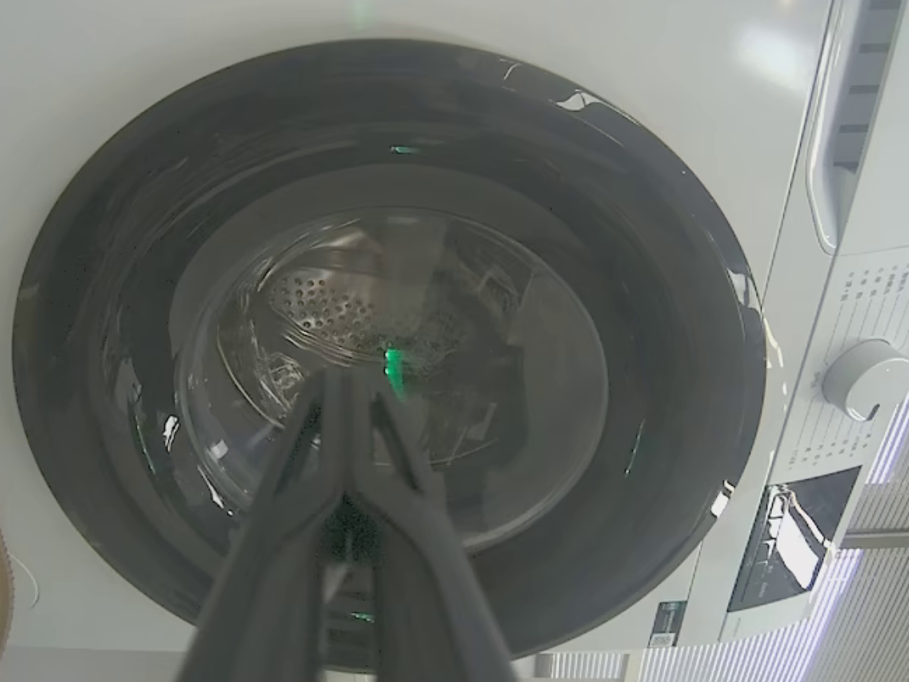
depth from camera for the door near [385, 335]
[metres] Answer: 0.501 m
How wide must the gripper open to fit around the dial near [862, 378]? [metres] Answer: 0.050 m
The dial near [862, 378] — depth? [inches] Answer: 17.8 in
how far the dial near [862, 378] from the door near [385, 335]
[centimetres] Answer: 32.1 cm
